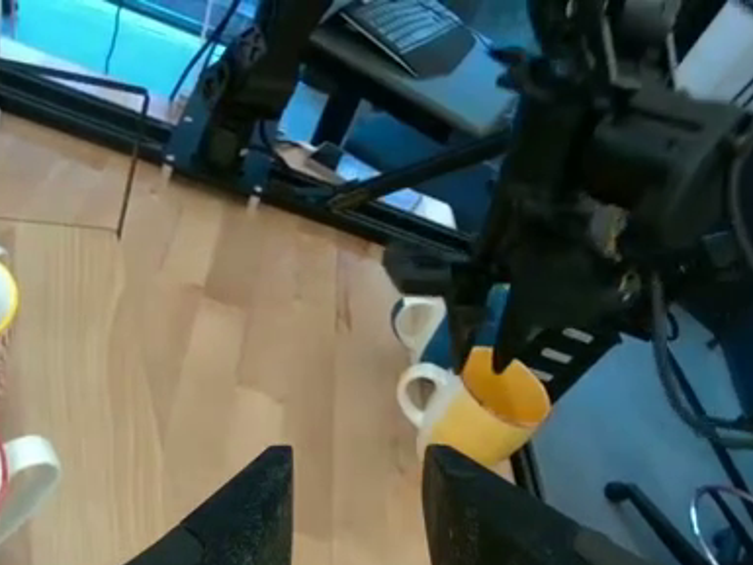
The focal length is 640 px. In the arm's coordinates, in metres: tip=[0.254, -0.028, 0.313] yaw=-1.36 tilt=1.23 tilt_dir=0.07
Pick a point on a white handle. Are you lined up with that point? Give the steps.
White handle: at (28, 450)
Going straight down, the gripper lands: below the picture
Error right in the picture ≈ -0.075 m
Error up in the picture ≈ 0.123 m
Picture right, in the arm's axes = (cos(yaw), sin(yaw)) = (cos(-1.36), sin(-1.36)) = (0.209, -0.978)
Picture up, in the arm's axes = (-sin(yaw), cos(yaw)) = (0.978, 0.209)
Move = error right × picture right + error up × picture up = -0.075 × (0.209, -0.978) + 0.123 × (0.978, 0.209) = (0.105, 0.099) m
Goal = tip + move = (0.254, -0.028) + (0.105, 0.099) = (0.359, 0.071) m
Length of the move = √(0.105² + 0.099²) = 0.144 m
Lined up (within 0.02 m)? 0.144 ≥ 0.02, so no
